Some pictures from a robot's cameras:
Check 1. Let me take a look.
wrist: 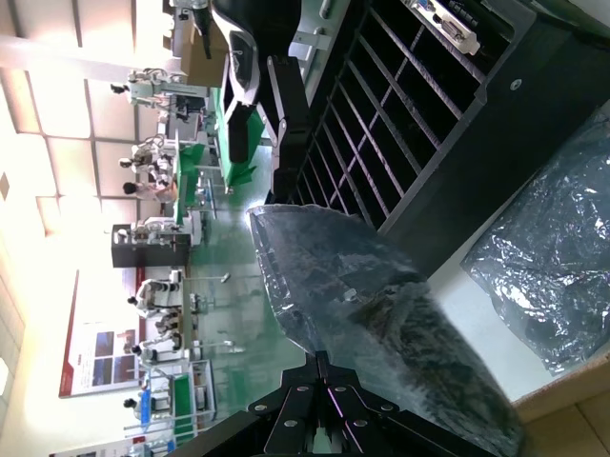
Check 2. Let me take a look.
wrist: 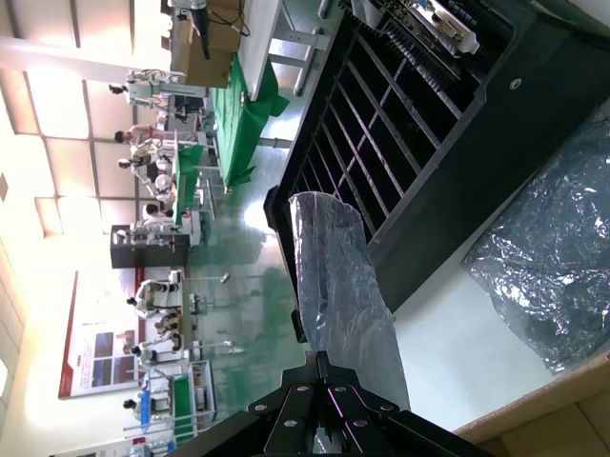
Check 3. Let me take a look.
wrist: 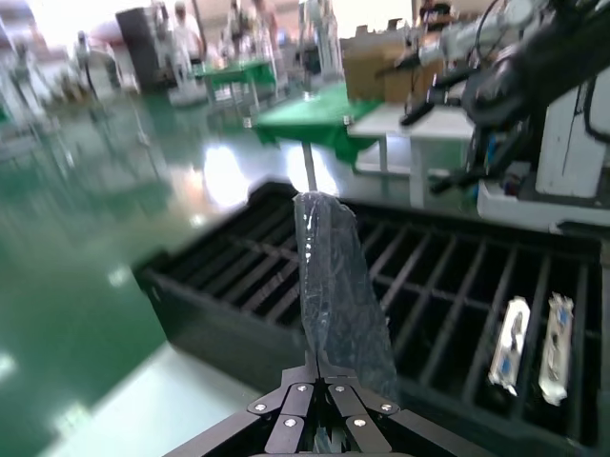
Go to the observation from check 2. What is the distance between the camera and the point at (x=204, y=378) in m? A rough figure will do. around 6.8 metres
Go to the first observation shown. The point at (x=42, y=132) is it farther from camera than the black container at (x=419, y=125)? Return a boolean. true
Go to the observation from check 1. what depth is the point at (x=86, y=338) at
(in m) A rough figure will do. around 7.6 metres
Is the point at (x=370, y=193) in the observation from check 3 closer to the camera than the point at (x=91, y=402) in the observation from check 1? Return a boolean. true
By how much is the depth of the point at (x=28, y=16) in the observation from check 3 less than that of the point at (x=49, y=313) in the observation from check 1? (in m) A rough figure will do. 1.3 metres
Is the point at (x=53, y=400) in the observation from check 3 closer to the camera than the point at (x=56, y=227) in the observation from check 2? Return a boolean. true
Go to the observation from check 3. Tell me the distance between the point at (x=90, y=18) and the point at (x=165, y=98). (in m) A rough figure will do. around 2.1 metres
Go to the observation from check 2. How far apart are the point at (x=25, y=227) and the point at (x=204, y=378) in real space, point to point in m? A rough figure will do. around 4.9 metres
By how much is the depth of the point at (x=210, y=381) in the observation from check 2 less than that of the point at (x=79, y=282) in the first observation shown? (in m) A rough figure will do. 1.7 metres
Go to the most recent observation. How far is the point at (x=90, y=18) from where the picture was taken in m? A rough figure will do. around 7.1 metres
